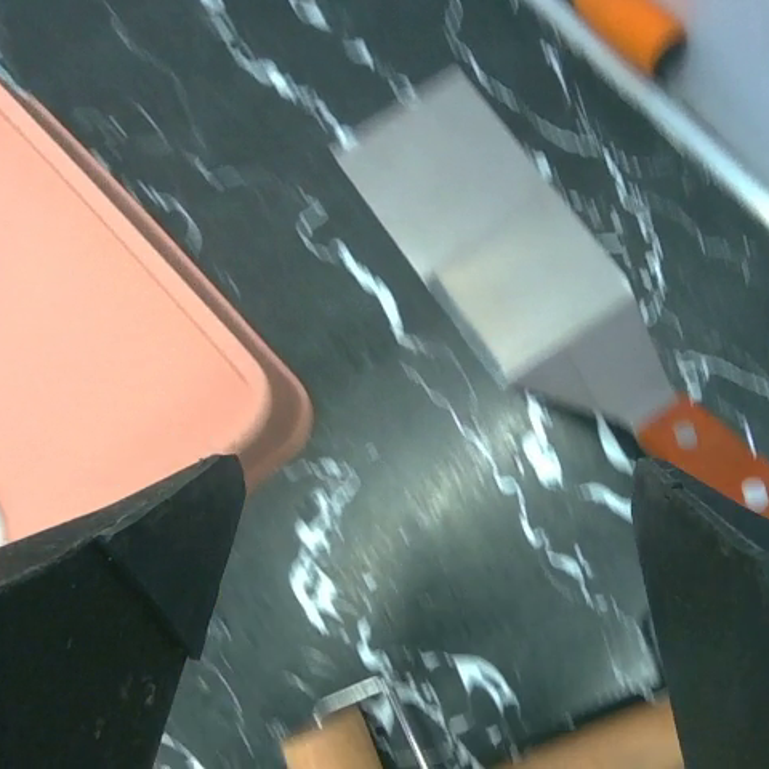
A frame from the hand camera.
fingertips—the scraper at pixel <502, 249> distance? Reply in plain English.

My estimate: 17.3 centimeters.

